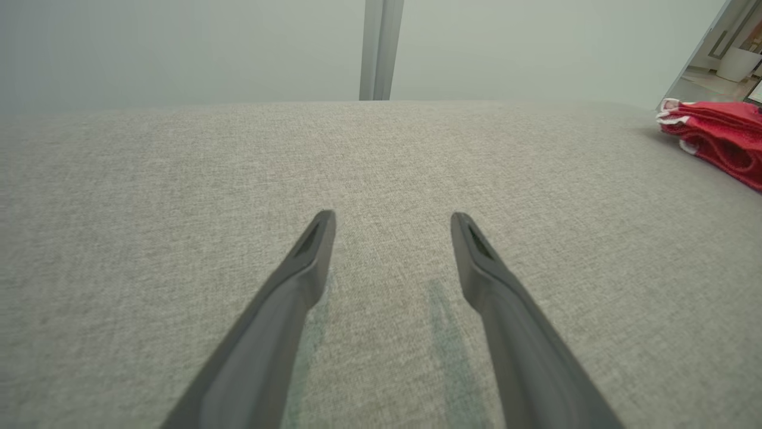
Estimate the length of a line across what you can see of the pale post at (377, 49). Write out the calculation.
Actual span ≈ 7.0 cm
Endpoints: (362, 48), (396, 51)
Span in the image = √((396 − 362)² + (51 − 48)²) = 34 px
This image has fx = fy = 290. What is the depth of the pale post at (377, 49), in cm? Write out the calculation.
Depth = focal length × actual span ÷ span in the image = 290 × 7.0 ÷ 34 = 59.7 cm
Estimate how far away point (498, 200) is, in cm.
17.6
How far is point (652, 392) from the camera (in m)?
0.10
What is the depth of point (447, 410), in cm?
8.9
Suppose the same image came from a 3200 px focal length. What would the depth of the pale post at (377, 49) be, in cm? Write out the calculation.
Depth = focal length × actual span ÷ span in the image = 3200 × 7.0 ÷ 34 = 658.8 cm
